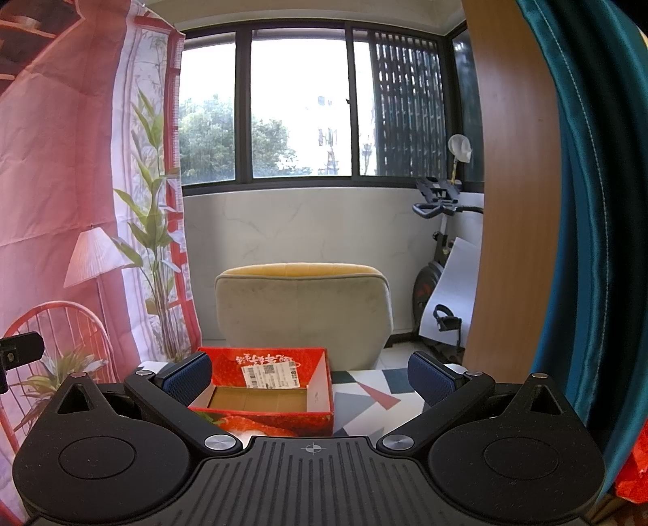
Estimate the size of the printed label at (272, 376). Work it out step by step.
Real size ≈ 12.9 cm
Endpoints: (244, 380), (297, 373)
Apparent size = √((297 - 244)² + (380 - 373)²) = 53 px
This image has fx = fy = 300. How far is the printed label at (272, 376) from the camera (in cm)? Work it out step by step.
Distance from the camera = focal length × real size / apparent size = 300 × 12.9 / 53 = 73.0 cm
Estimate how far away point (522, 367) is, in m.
0.530
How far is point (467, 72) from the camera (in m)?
1.521
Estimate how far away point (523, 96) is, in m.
0.431
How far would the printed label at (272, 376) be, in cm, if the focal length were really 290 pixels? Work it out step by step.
Distance from the camera = focal length × real size / apparent size = 290 × 12.9 / 53 = 70.6 cm
